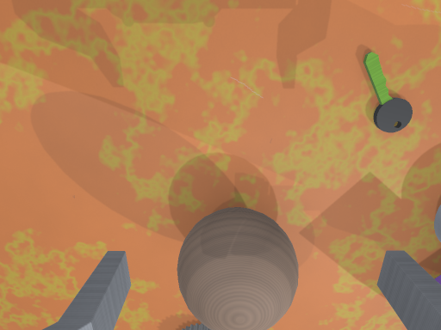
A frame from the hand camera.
Input: Hey, which is nearer the camera, the ball at (238,270) or the key at (387,104)?
(1) the key
(2) the ball
Output: (2) the ball
Input: Hey, which is nearer the camera, the spot at pixel (327,5) or the spot at pixel (361,179)?
(1) the spot at pixel (361,179)
(2) the spot at pixel (327,5)
Output: (2) the spot at pixel (327,5)
Input: Hey, which is nearer the camera, the spot at pixel (201,311) or the spot at pixel (99,197)?
(1) the spot at pixel (99,197)
(2) the spot at pixel (201,311)
Output: (2) the spot at pixel (201,311)
